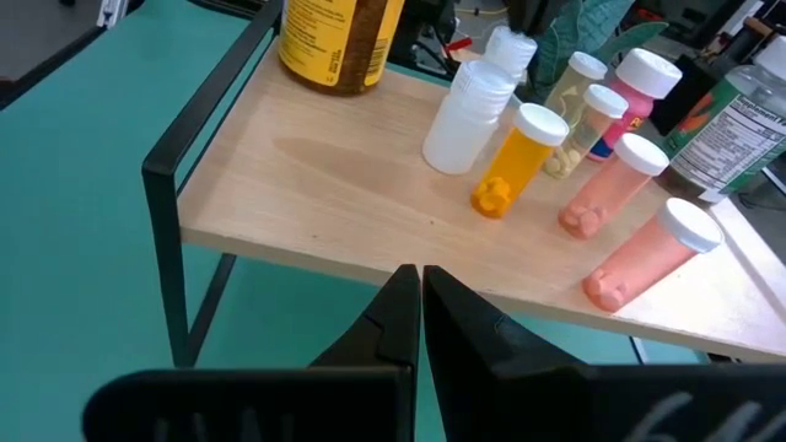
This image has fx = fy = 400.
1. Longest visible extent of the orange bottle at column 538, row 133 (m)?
0.062
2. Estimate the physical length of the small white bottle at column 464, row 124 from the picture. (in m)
0.065
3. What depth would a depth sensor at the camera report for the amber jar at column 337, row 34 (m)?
0.227
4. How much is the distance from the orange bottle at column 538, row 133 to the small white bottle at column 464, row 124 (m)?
0.046
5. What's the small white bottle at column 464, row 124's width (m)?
0.033
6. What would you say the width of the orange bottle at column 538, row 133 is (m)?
0.022
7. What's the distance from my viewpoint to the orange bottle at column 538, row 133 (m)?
0.185
